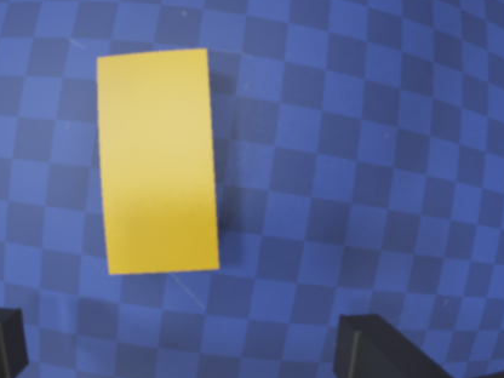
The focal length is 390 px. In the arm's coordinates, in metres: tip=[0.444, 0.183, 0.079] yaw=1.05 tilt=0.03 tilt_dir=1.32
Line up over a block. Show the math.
Block: at (156, 162)
Going straight down, the gripper lands at: (180, 307)
Offset right in the image: about -0.007 m
Offset up in the image: about 0.060 m
Image right, in the arm's axes = (cos(yaw), sin(yaw)) = (cos(1.05), sin(1.05)) = (0.498, 0.867)
Image up, in the arm's axes = (-sin(yaw), cos(yaw)) = (-0.867, 0.498)
Move = offset right * image right + offset up * image up = -0.007 * (0.498, 0.867) + 0.060 * (-0.867, 0.498) = (-0.056, 0.024) m
Goal = tip + move = (0.444, 0.183) + (-0.056, 0.024) = (0.388, 0.207) m
Length of the move = sqrt((-0.056)^2 + 0.024^2) = 0.061 m
Lined up before moving (within 0.02 m)? 0.061 >= 0.02, so no
